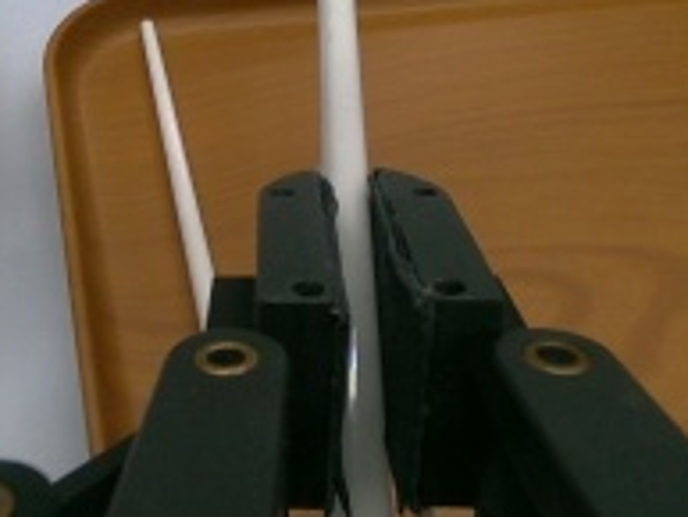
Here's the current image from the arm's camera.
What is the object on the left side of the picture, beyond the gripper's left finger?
A thin, tapered white stick
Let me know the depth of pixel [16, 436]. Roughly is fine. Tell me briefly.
About 0.16 m from the camera.
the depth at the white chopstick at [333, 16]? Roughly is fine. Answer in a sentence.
I'd estimate 0.14 m.
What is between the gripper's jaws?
A long white rod
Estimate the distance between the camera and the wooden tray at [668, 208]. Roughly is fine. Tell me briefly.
0.22 m, roughly.
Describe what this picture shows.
A black two-fingered gripper has its jaws on either side of a white rod above a brown wooden tray, with another slim white stick lying to the left.
